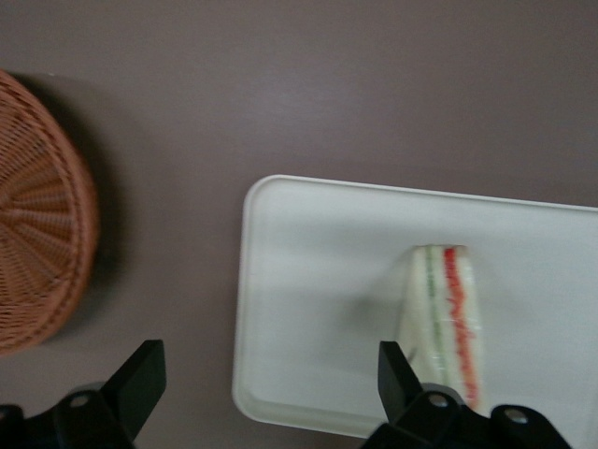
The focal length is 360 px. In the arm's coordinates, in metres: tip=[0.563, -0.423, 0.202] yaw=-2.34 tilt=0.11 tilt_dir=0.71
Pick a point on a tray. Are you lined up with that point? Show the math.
Tray: at (307, 308)
Where the gripper would land: (310, 250)
Offset right in the picture ~ -0.003 m
Offset up in the picture ~ -0.060 m
Picture right, in the arm's axes = (cos(yaw), sin(yaw)) = (cos(-2.34), sin(-2.34)) = (-0.696, -0.718)
Picture up, in the arm's axes = (-sin(yaw), cos(yaw)) = (0.718, -0.696)
Move = offset right * picture right + offset up * picture up = -0.003 * (-0.696, -0.718) + (-0.060) * (0.718, -0.696) = (-0.041, 0.044) m
New position = tip + move = (0.563, -0.423) + (-0.041, 0.044) = (0.522, -0.379) m
Distance to move = sqrt((-0.041)**2 + 0.044**2) = 0.060 m
Lined up (within 0.02 m)? 0.060 >= 0.02, so no
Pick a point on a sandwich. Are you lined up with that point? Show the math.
Sandwich: at (449, 317)
Where the gripper would land: (310, 250)
Offset right in the picture ~ 0.119 m
Offset up in the picture ~ -0.039 m
Picture right, in the arm's axes = (cos(yaw), sin(yaw)) = (cos(-2.34), sin(-2.34)) = (-0.696, -0.718)
Picture up, in the arm's axes = (-sin(yaw), cos(yaw)) = (0.718, -0.696)
Move = offset right * picture right + offset up * picture up = 0.119 * (-0.696, -0.718) + (-0.039) * (0.718, -0.696) = (-0.111, -0.058) m
New position = tip + move = (0.563, -0.423) + (-0.111, -0.058) = (0.452, -0.481) m
Distance to move = sqrt((-0.111)**2 + (-0.058)**2) = 0.125 m
Lined up (within 0.02 m)? 0.125 >= 0.02, so no
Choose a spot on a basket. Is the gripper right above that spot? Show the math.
Basket: at (38, 215)
Where the gripper would land: (310, 250)
Offset right in the picture ~ -0.279 m
Offset up in the picture ~ 0.036 m
Picture right, in the arm's axes = (cos(yaw), sin(yaw)) = (cos(-2.34), sin(-2.34)) = (-0.696, -0.718)
Picture up, in the arm's axes = (-sin(yaw), cos(yaw)) = (0.718, -0.696)
Move = offset right * picture right + offset up * picture up = -0.279 * (-0.696, -0.718) + 0.036 * (0.718, -0.696) = (0.220, 0.175) m
New position = tip + move = (0.563, -0.423) + (0.220, 0.175) = (0.783, -0.248) m
Distance to move = sqrt(0.220**2 + 0.175**2) = 0.281 m
Lined up (within 0.02 m)? 0.281 >= 0.02, so no
